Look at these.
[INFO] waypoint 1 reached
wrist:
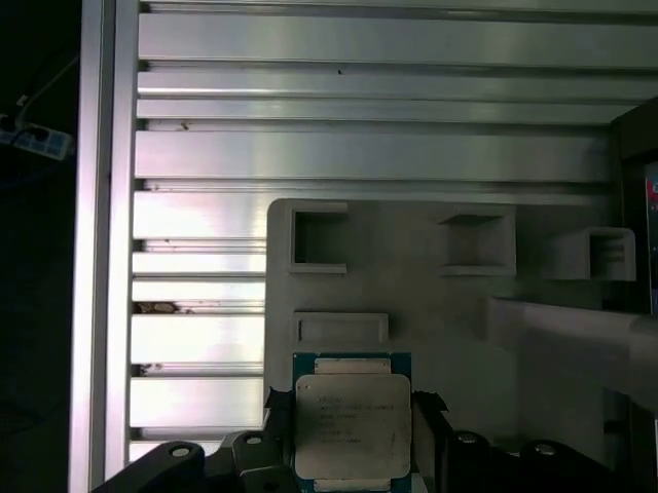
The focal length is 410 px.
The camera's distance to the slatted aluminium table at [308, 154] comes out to 27 centimeters.
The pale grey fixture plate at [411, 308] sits 26 centimeters from the camera.
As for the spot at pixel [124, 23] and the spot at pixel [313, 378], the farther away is the spot at pixel [124, 23].
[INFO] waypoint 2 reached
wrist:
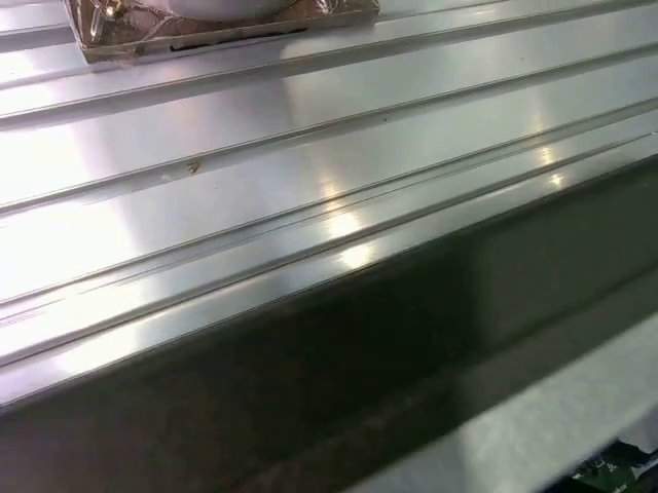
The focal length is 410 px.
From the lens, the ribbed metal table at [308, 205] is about 23 centimeters away.
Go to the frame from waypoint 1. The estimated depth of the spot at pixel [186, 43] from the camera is 27 centimeters.
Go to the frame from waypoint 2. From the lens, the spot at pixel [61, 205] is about 19 centimeters away.
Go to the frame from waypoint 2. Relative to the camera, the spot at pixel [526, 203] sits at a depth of 26 centimeters.
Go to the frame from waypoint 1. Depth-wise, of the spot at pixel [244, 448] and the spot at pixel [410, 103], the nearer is the spot at pixel [244, 448].
